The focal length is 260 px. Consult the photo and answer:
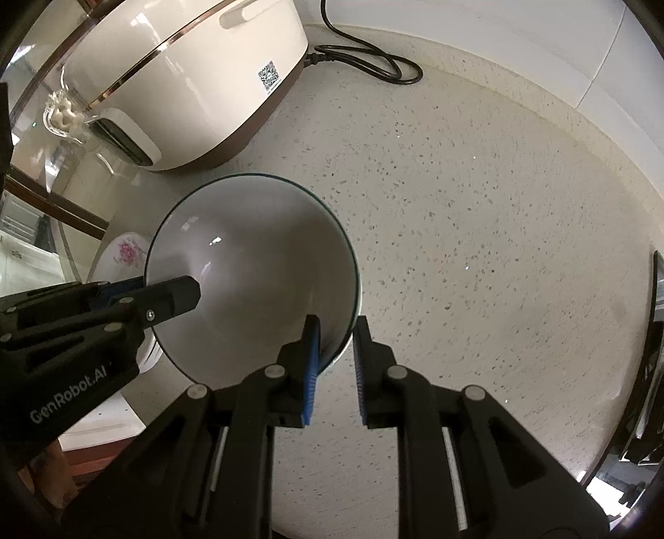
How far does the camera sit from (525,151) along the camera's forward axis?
191 millimetres

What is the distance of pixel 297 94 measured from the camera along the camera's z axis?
0.806 feet

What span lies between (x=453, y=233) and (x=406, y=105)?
0.149 meters

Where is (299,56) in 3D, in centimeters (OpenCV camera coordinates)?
(-3.7, -23.2, 20.7)

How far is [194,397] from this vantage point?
62 mm

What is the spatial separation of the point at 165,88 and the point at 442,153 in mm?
241

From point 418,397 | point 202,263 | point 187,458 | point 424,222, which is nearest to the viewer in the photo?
point 187,458

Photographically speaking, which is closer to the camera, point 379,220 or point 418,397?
point 418,397

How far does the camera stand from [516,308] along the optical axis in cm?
17.0

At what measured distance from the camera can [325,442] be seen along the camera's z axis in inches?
6.94

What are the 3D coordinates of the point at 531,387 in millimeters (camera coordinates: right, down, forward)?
(169, 102, 151)

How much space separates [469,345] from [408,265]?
0.266 ft

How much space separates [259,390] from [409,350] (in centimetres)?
14.1

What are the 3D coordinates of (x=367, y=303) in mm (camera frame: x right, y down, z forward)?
(27, 26, 192)

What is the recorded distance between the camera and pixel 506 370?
0.161m

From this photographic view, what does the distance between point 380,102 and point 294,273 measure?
0.209 m

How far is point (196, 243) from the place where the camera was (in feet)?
0.453

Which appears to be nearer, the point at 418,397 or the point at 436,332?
the point at 418,397

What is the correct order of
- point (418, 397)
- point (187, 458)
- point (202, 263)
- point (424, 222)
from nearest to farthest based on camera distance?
point (187, 458)
point (418, 397)
point (202, 263)
point (424, 222)

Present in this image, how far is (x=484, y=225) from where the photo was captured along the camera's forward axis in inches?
7.38

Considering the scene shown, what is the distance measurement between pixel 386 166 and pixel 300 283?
0.135 meters

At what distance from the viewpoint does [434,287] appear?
0.187 meters
